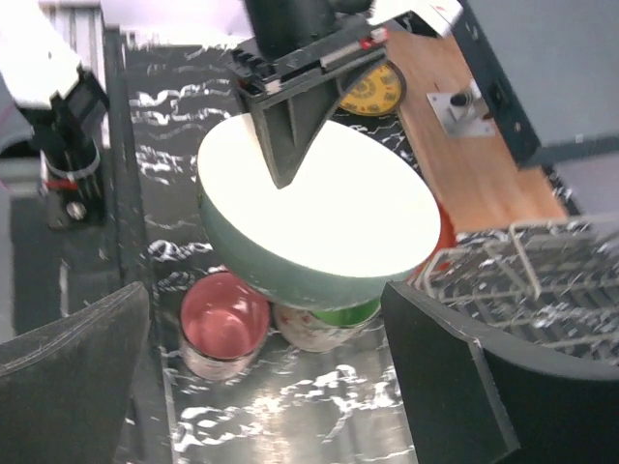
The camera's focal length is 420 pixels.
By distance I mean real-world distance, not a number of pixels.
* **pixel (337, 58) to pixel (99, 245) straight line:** 0.386 metres
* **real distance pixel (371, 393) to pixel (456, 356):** 0.444 metres
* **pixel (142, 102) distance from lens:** 0.613 metres
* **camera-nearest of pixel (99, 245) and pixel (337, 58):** pixel (337, 58)
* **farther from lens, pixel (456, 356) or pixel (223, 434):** pixel (223, 434)
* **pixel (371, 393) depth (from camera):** 0.505 metres
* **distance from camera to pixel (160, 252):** 0.513 metres
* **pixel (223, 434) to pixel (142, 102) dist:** 0.476 metres
